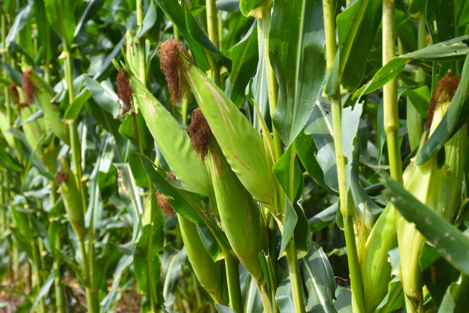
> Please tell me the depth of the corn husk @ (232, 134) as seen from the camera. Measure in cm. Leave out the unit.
87.0
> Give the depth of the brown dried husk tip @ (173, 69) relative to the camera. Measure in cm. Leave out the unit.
89.5
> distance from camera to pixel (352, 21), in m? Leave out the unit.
0.828
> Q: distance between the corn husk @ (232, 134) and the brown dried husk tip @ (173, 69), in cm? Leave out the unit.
13.0
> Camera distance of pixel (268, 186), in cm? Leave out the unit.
89.0
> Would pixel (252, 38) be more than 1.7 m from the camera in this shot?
Nope
